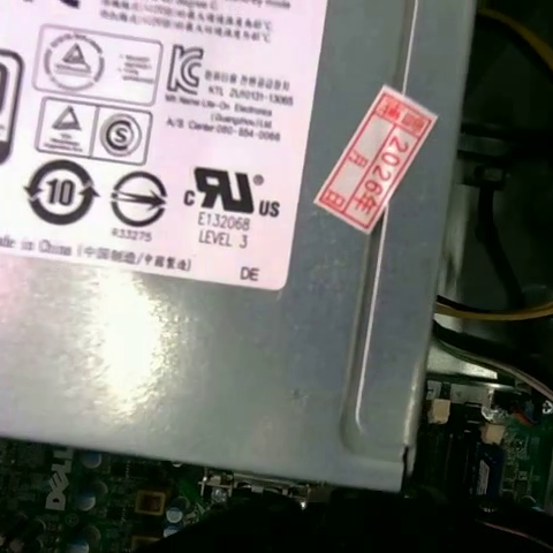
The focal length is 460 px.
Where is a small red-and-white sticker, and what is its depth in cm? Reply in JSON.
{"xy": [362, 183], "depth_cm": 4.9}
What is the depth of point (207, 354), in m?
0.048
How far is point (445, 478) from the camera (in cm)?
18.7
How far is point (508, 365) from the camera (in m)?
0.189
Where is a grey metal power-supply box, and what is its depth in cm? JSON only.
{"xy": [288, 377], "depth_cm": 4.9}
